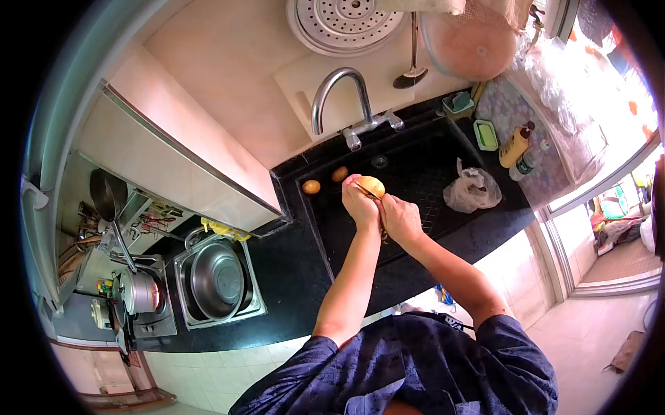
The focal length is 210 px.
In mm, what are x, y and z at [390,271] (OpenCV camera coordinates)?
(140, 200, 635)

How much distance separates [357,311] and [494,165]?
2.310 ft

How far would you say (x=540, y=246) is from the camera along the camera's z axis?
1.028m

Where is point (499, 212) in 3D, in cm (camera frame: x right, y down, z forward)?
(53.0, 1.8, 59.3)

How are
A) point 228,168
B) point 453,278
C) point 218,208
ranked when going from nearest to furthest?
point 453,278 → point 228,168 → point 218,208

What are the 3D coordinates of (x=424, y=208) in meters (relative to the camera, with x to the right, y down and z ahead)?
(0.284, 0.004, 0.728)

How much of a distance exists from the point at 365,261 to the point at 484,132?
67.9cm

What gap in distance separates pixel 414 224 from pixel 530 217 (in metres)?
0.537

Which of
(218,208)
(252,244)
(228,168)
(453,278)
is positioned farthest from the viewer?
(218,208)

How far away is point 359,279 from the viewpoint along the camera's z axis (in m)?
0.405

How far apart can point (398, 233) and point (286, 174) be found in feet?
1.742

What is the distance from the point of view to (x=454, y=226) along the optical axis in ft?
2.114

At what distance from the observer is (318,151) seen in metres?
0.752

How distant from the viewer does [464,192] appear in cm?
62.3

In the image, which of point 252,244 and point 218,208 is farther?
point 218,208

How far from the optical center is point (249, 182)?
520 millimetres

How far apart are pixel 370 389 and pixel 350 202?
0.346 metres

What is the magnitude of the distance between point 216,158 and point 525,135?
88.8cm

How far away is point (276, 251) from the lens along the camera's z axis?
71.6 centimetres

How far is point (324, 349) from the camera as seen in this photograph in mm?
275

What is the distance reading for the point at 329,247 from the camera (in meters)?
0.753

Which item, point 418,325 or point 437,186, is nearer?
point 418,325

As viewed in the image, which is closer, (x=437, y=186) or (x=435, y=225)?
(x=435, y=225)
